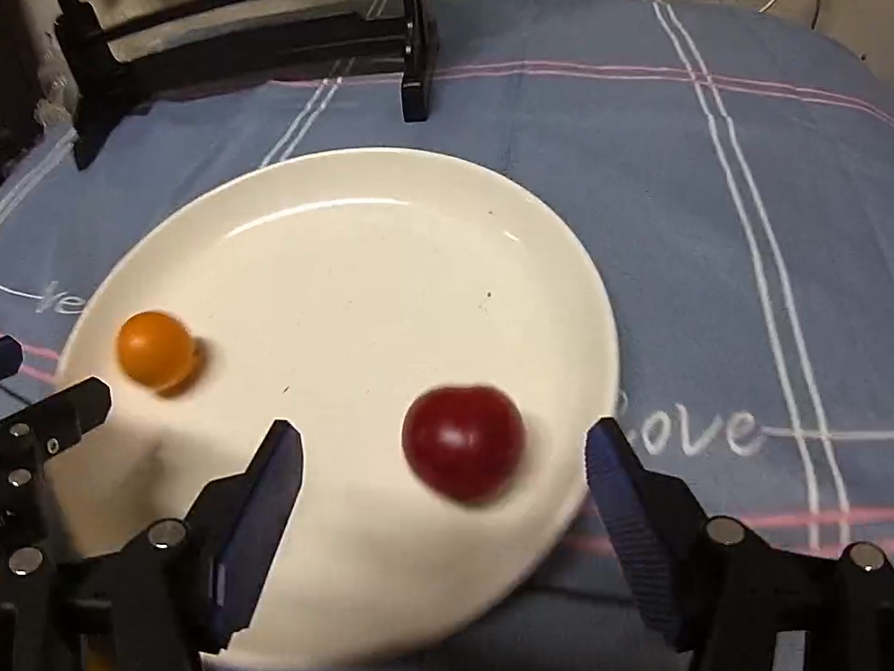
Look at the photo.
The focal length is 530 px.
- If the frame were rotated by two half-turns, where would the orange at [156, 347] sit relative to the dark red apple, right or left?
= left
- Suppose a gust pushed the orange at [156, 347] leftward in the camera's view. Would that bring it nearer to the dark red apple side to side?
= no
